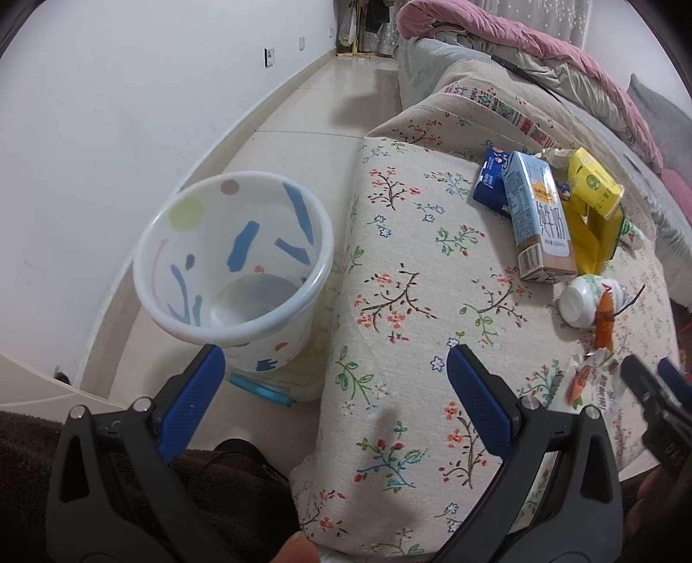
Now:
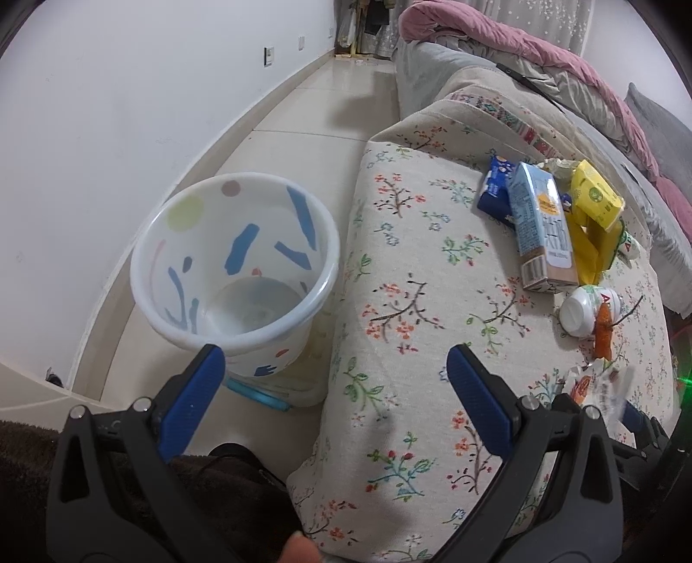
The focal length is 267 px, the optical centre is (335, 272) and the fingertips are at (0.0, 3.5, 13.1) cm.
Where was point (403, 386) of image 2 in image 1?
[394, 375]
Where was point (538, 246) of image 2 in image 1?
[533, 234]
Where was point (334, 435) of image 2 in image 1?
[326, 425]
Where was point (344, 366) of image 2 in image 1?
[337, 355]
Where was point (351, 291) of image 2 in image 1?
[345, 283]
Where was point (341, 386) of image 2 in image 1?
[333, 376]
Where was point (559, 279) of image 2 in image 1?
[556, 268]
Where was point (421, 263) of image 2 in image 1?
[414, 254]
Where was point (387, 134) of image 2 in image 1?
[383, 129]
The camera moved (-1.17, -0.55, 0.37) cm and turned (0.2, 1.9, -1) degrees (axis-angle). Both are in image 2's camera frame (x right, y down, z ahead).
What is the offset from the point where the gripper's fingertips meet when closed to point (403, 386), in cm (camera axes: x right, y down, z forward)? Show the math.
In image 1: (394, 375)
Lens distortion: too large to triangulate
Depth ≈ 14.3 cm
Right of the camera ≈ 4.0 cm
Down from the camera ≈ 6.7 cm
From the fingertips = (right, down, depth) - fingertips = (4.0, 6.7, 14.3) - (0.0, 3.5, 13.1) = (4.0, 3.2, 1.2) cm
Would the fingertips close on that exact spot? no
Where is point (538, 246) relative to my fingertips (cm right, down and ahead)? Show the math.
In image 1: (533, 234)
Lens distortion: too large to triangulate
Depth ≈ 16.8 cm
Right of the camera ≈ 16.4 cm
Down from the camera ≈ -2.1 cm
From the fingertips = (right, down, depth) - fingertips = (16.4, -2.1, 16.8) - (0.0, 3.5, 13.1) = (16.4, -5.6, 3.7) cm
Would the fingertips close on that exact spot? no
